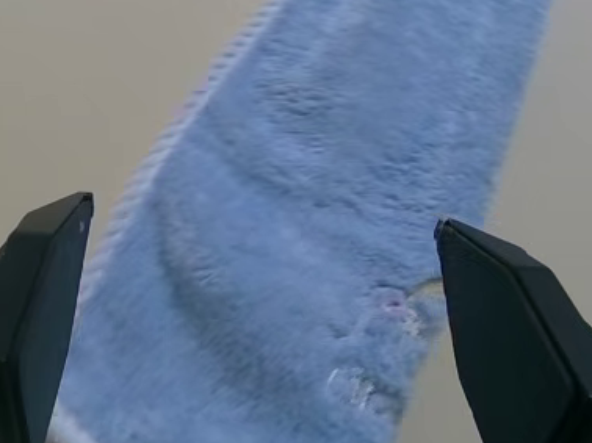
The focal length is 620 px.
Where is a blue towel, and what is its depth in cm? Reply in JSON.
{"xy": [262, 312], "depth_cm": 19.2}
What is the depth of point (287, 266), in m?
0.199
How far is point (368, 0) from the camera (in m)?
0.255
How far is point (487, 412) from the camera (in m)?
0.099
